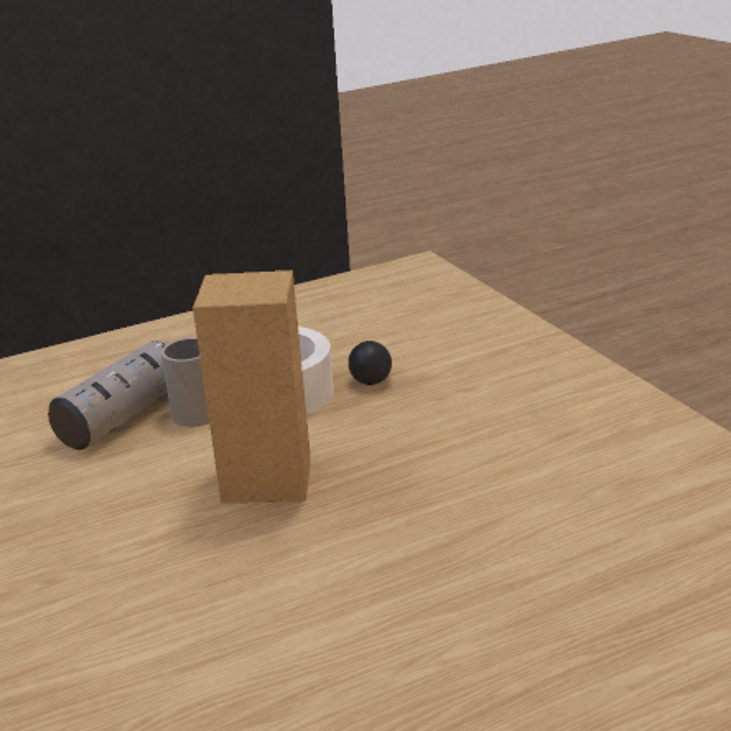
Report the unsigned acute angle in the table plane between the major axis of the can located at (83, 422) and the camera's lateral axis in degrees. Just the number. 58
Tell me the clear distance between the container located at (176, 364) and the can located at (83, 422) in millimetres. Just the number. 10
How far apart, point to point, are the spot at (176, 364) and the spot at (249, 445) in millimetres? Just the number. 147
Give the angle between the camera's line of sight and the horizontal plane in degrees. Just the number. 28
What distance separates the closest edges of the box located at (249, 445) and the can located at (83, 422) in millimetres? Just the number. 116
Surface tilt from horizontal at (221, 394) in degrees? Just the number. 90
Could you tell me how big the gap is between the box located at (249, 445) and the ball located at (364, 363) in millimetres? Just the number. 121
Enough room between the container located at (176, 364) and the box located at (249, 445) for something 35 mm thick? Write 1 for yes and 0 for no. 1
